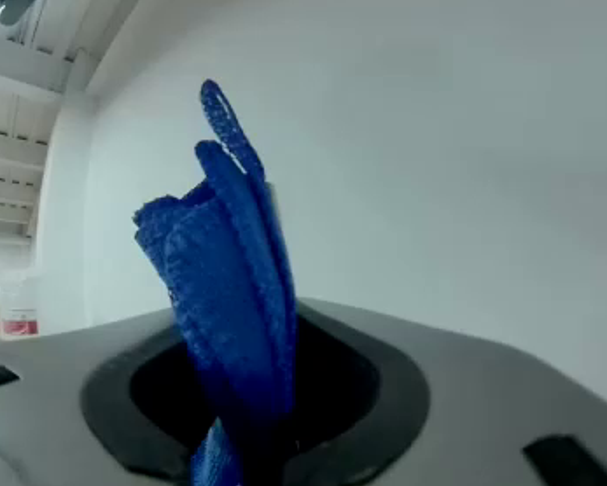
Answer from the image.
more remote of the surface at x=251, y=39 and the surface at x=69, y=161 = surface at x=69, y=161
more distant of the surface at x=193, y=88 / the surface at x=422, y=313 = surface at x=193, y=88
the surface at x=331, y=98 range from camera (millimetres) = 420
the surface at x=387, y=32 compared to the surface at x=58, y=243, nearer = surface at x=387, y=32
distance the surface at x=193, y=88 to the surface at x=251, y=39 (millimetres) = 265
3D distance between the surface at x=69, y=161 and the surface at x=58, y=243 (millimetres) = 614
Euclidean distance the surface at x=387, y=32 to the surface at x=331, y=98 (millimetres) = 154
